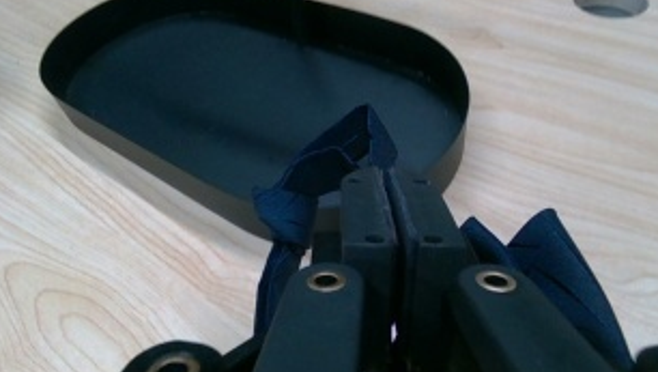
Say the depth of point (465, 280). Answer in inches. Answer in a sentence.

Along the camera's viewing axis, point (465, 280) is 2.8 in out.

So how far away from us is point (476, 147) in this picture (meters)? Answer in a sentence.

In this image, the depth of point (476, 147) is roughly 0.251 m.

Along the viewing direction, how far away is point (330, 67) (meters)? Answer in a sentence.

Relative to the camera, point (330, 67) sits at a depth of 0.312 m.

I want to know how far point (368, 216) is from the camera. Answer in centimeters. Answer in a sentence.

From the viewpoint of this photo, point (368, 216) is 9.0 cm away.

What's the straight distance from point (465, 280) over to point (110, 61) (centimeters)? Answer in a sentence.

The segment joining point (465, 280) and point (110, 61) has a length of 35.6 cm.

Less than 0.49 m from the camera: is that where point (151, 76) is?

Yes

